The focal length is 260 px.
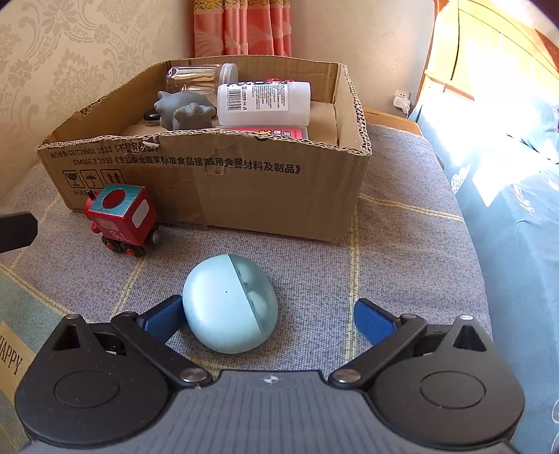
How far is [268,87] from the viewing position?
0.20m

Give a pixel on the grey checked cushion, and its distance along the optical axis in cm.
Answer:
[402, 251], 17.8 cm

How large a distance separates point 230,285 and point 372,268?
0.318 ft

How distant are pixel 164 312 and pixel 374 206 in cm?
17.9

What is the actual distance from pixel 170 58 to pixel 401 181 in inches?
27.25

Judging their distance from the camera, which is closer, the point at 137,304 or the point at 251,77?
the point at 137,304

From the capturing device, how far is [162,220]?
18.1 centimetres

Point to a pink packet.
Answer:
(269,131)

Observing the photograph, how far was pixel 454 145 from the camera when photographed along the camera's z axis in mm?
667

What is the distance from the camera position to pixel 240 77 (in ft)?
0.99

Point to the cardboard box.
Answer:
[245, 181]

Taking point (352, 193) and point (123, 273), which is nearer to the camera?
point (352, 193)

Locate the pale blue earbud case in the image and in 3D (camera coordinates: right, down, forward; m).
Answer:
[229, 304], at (-0.021, 0.033, 0.129)

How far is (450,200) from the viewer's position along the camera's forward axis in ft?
0.72

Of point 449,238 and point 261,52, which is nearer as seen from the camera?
point 449,238

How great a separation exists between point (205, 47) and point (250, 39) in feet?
0.62

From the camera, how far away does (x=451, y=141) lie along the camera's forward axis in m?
0.68

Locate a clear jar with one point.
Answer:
(201, 78)

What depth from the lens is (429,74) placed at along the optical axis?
2.656ft

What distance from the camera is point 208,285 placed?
13.5 centimetres

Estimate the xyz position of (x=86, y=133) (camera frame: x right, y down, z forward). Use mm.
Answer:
(-180, -104, 192)

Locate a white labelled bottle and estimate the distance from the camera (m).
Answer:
(264,102), 0.203 m

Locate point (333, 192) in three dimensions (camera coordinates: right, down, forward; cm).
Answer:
(3.5, -2.6, 13.9)
